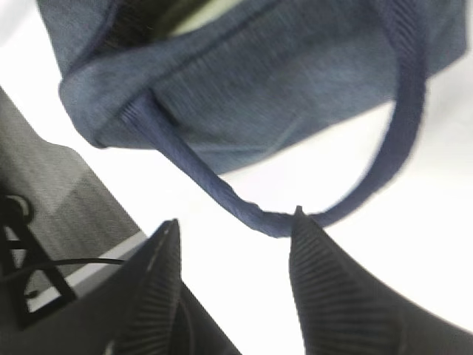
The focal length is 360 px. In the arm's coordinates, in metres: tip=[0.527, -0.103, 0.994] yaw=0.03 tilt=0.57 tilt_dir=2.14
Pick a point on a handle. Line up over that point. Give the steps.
Handle: pixel (243, 210)
Going straight down, the gripper lands at: (271, 222)
Gap right in the image ~ -0.011 m
Gap up in the image ~ 0.006 m
Image right, in the arm's axes = (cos(yaw), sin(yaw)) = (cos(0.03), sin(0.03)) = (1.000, 0.030)
Image up, in the arm's axes = (-sin(yaw), cos(yaw)) = (-0.030, 1.000)
Move = gap right * image right + gap up * image up = -0.011 * (1.000, 0.030) + 0.006 * (-0.030, 1.000) = (-0.011, 0.006) m
New position = tip + move = (0.527, -0.103) + (-0.011, 0.006) = (0.516, -0.097) m
Length of the move = sqrt((-0.011)**2 + 0.006**2) = 0.013 m
Already lined up (within 0.02 m)? 0.013 < 0.02, so yes
